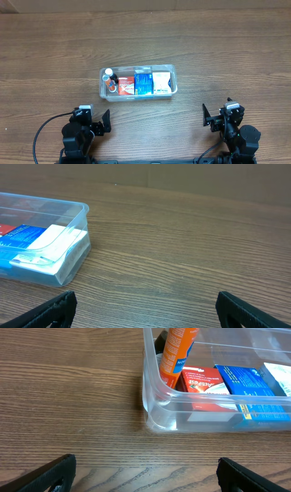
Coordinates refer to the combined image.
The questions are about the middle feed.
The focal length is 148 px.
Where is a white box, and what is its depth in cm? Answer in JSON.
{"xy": [50, 250], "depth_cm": 21.1}
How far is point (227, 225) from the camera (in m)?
0.420
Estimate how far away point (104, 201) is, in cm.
48.9
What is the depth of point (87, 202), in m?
0.478
